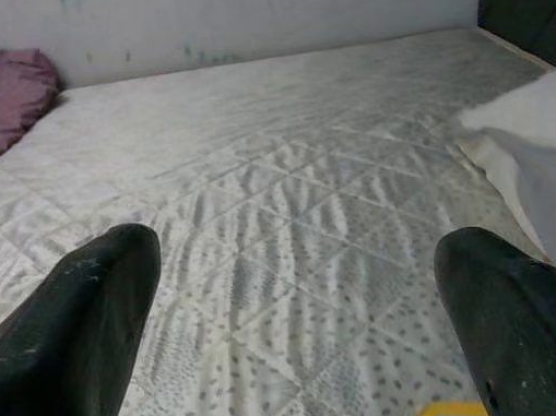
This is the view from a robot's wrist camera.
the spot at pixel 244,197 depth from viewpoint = 67 cm
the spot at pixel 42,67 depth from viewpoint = 128 cm
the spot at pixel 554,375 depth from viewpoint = 6 cm
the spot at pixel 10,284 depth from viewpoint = 58 cm
